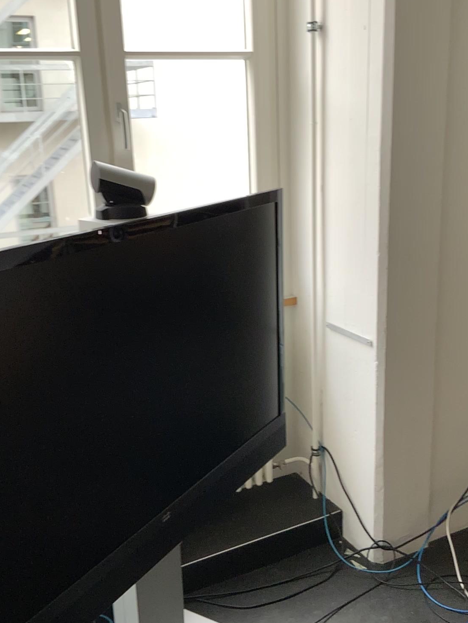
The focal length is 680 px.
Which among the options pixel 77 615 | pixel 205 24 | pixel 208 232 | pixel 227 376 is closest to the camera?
pixel 77 615

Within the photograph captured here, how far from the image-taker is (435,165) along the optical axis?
2.21 m

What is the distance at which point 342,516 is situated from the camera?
2685mm

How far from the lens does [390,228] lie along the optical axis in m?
2.20

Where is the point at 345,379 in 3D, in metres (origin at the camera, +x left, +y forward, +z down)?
(-0.41, 2.53, 0.25)

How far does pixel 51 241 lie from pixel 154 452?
60 centimetres

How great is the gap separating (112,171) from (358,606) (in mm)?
1678

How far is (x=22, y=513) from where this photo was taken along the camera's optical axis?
1291 millimetres

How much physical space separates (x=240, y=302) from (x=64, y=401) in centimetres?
68

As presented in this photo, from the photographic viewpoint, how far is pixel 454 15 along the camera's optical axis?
214 cm

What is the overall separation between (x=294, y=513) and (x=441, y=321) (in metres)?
0.93

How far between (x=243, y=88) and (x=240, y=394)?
1494 mm

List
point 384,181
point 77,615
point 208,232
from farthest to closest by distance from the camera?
point 384,181 → point 208,232 → point 77,615

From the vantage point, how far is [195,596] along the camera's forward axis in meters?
2.33

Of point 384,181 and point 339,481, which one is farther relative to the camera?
point 339,481

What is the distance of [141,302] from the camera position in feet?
5.01

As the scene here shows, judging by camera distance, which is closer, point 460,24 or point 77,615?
point 77,615

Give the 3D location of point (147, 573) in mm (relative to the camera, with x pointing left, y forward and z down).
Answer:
(214, 1702, 650)

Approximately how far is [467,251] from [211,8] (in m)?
1.45

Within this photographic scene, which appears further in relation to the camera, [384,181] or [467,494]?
[467,494]

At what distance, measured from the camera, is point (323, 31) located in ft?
7.46

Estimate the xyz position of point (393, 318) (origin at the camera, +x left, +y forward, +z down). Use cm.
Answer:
(-54, 230, 2)

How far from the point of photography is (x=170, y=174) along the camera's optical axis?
3043 millimetres
